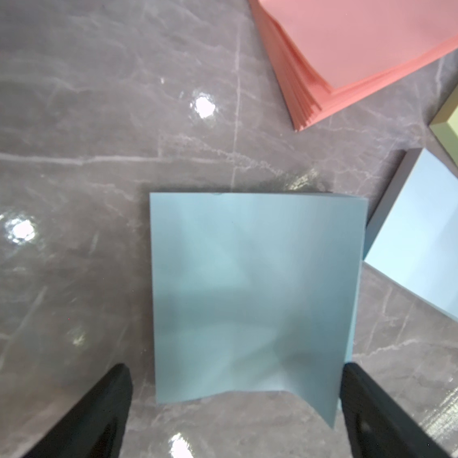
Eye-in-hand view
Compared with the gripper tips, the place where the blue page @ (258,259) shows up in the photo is higher.
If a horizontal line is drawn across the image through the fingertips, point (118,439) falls below it.
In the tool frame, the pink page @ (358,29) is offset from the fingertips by 4.0 cm to the right, 10.1 cm up and 4.5 cm forward.
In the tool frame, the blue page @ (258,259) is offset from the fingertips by 0.8 cm to the right, 3.1 cm up and 2.3 cm forward.
